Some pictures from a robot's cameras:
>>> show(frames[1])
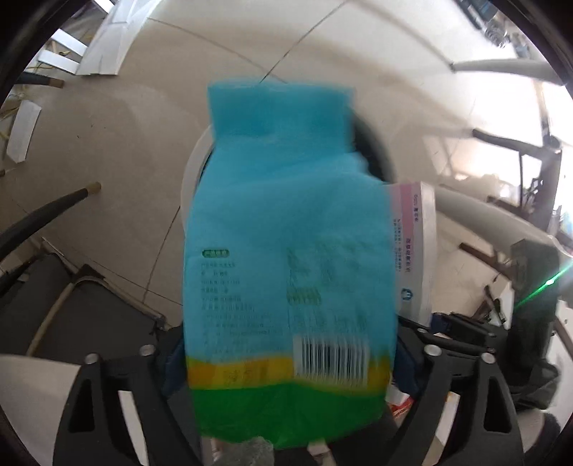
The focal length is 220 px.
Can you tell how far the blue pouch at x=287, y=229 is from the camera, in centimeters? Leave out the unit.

7.8

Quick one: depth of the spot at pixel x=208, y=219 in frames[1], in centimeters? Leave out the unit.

7.5

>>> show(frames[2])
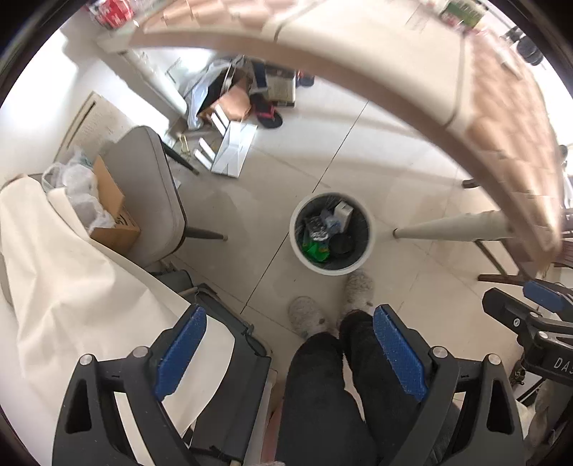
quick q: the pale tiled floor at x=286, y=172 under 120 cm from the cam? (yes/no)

Yes

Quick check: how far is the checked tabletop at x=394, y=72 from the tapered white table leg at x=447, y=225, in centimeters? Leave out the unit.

49.6

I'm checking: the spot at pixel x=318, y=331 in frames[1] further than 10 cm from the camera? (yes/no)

No

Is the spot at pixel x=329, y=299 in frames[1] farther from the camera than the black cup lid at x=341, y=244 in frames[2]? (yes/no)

No

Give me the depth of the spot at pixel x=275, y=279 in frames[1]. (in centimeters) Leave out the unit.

7.5

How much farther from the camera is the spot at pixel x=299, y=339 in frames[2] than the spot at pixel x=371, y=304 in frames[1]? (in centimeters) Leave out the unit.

80.7

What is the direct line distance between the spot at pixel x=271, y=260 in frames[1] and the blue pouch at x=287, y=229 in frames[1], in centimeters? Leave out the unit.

1.2

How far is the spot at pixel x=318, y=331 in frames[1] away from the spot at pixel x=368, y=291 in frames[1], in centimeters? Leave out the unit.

2.3

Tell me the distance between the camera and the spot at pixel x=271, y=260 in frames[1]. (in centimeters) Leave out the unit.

7.6

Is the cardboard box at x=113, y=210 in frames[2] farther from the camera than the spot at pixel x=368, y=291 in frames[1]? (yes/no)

Yes

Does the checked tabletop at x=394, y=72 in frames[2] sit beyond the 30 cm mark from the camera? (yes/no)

No

